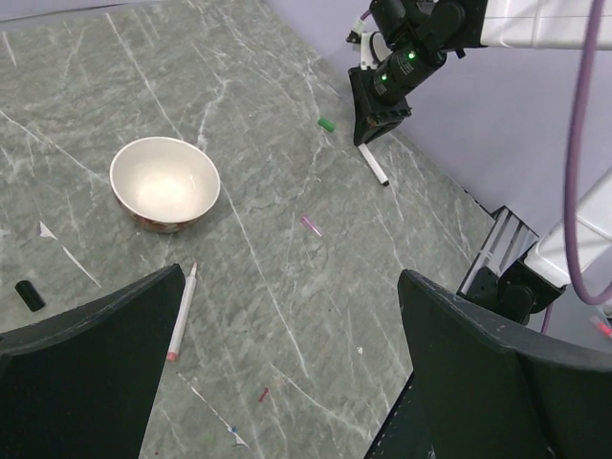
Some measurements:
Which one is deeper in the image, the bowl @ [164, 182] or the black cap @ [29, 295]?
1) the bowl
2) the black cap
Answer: 1
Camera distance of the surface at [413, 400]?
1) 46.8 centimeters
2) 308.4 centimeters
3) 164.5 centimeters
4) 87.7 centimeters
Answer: 1
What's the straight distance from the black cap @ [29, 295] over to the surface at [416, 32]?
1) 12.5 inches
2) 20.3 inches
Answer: 2
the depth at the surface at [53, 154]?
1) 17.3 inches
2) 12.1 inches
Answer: 1
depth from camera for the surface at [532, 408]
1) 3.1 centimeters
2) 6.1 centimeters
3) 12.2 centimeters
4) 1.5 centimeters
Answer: 2
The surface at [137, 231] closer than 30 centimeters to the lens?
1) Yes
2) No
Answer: 2
